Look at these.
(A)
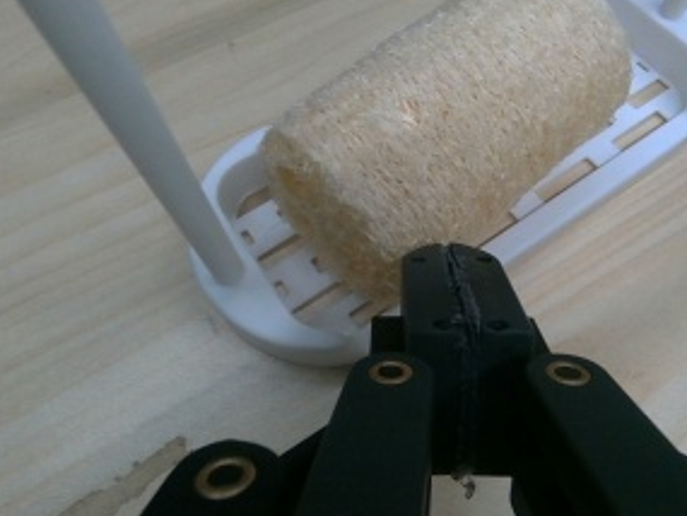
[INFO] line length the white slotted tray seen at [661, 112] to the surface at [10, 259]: 19.4 cm.
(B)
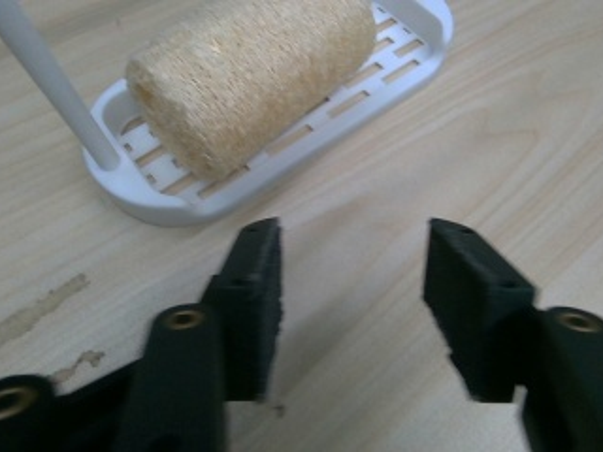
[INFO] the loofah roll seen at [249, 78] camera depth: 12.9 cm.
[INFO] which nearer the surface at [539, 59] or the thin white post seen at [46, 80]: The thin white post seen at [46, 80].
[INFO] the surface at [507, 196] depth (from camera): 16.0 cm.
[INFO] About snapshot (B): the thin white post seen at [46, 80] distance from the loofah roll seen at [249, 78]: 5.5 cm.
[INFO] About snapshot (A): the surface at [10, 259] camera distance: 14.9 cm.
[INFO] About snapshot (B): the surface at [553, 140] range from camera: 17.2 cm.
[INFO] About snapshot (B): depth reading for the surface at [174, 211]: 14.1 cm.
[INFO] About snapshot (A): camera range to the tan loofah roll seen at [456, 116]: 10.4 cm.
